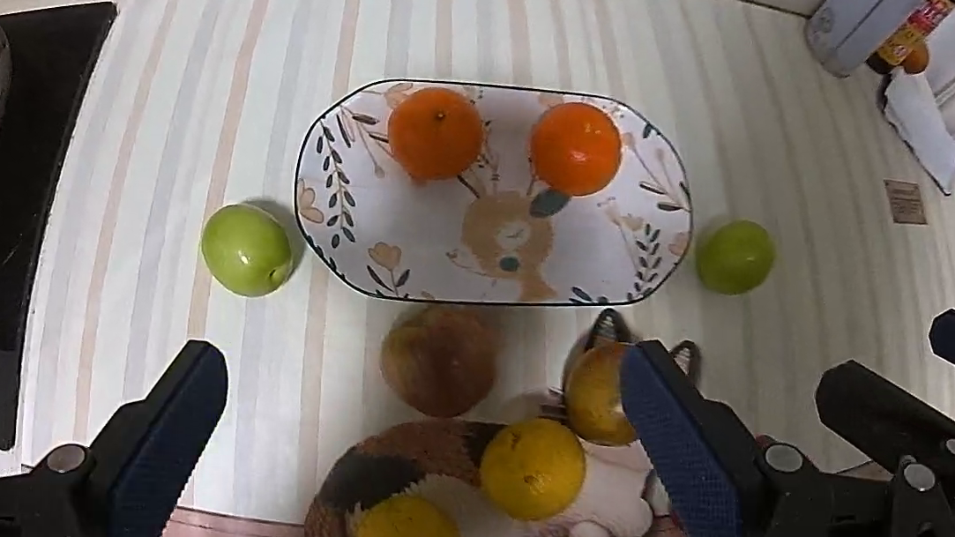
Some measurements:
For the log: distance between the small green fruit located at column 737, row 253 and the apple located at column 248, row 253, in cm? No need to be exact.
32 cm
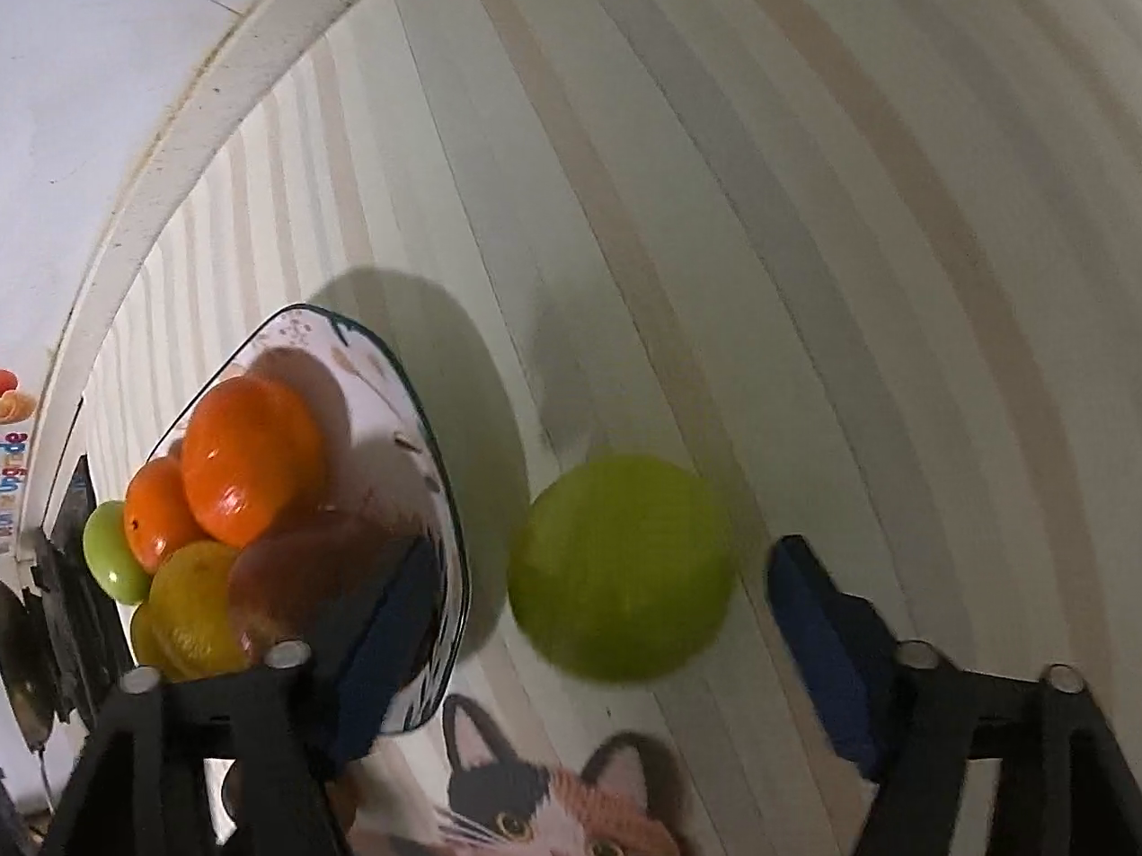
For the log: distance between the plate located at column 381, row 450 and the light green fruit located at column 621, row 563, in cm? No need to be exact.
11 cm
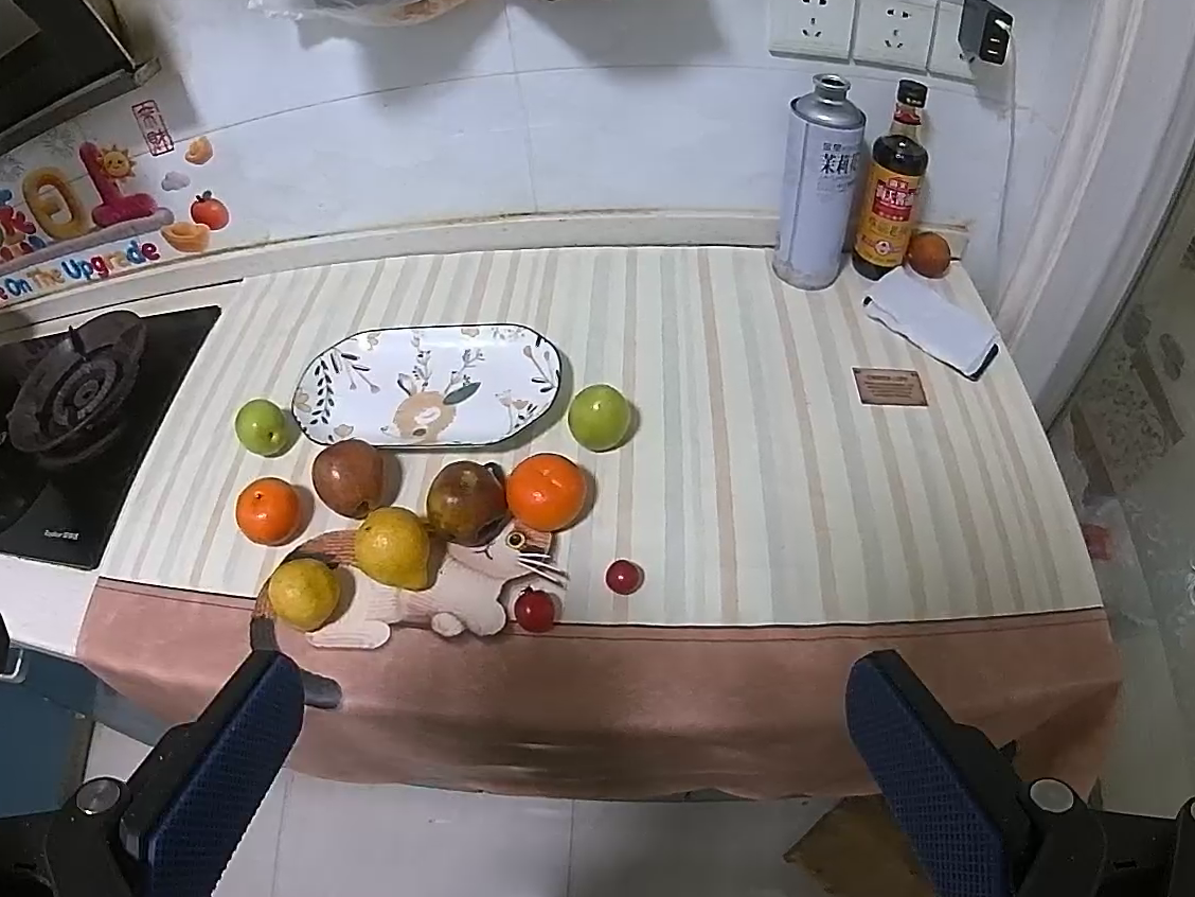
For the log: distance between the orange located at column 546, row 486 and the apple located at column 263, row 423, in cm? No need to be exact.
30 cm
